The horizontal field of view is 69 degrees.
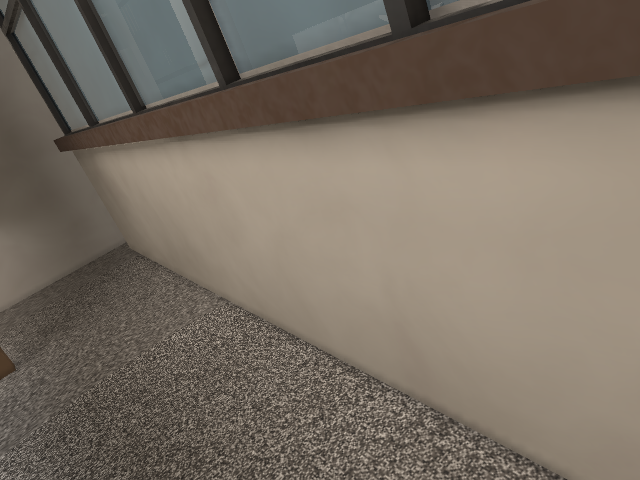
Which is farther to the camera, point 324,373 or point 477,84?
point 324,373

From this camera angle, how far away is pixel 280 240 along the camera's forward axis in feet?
4.315

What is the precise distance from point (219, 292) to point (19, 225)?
6.156ft

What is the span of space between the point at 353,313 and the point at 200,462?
59.4cm

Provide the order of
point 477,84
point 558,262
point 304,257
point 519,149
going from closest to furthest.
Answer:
point 477,84 < point 519,149 < point 558,262 < point 304,257

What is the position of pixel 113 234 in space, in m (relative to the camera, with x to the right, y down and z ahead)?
(-1.543, -0.041, 3.479)

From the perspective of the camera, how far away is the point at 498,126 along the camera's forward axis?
0.608 meters

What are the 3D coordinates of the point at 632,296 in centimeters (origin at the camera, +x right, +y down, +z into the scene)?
(39.8, 7.2, 59.3)

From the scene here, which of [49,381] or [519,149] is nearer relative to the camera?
[519,149]

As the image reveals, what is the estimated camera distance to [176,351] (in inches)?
72.72

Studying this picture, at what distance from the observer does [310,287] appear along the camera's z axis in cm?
133.1

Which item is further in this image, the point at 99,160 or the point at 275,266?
the point at 99,160

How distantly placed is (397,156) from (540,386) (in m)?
0.473

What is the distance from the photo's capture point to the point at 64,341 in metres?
2.321

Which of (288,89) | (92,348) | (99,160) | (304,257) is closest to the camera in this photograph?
(288,89)

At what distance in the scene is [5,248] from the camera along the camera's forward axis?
10.129ft

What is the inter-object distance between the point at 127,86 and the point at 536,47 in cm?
142.3

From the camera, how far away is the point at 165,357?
6.025 ft

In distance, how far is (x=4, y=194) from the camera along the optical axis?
3046 millimetres

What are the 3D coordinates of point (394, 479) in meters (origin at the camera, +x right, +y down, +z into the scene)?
(0.164, 0.529, 1.027)

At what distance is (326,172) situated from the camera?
0.963 m

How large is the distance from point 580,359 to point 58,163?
3.400m

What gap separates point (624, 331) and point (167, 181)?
5.260ft
